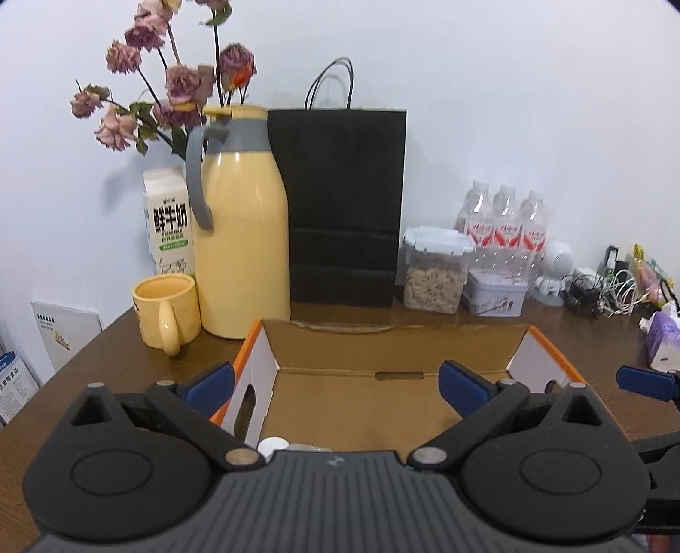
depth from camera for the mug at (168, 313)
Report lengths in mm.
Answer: approximately 350 mm
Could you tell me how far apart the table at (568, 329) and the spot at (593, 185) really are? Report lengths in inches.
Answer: approximately 13.7 in
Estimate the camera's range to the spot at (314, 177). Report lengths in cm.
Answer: approximately 49.6 cm
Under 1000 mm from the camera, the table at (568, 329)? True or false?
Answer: true
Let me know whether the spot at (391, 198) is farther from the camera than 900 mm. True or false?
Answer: false
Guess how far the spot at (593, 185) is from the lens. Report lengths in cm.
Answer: approximately 54.1 cm
